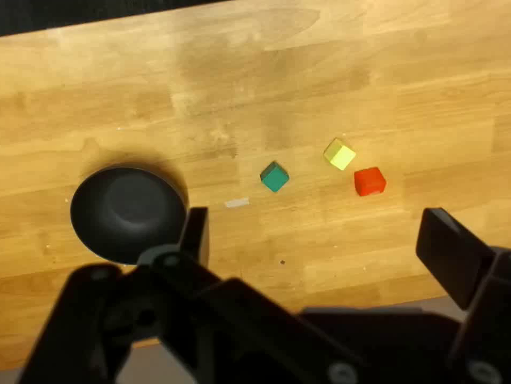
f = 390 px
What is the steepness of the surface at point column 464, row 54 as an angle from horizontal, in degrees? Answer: 0
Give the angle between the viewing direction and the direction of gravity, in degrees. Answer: 27
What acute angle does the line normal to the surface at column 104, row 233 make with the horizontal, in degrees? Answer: 37
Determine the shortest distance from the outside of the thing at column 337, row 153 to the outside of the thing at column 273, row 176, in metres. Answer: 0.06
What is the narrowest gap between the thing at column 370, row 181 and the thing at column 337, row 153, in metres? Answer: 0.03
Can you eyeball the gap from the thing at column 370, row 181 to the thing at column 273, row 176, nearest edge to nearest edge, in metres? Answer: 0.12
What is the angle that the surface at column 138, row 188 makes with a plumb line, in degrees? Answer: 81
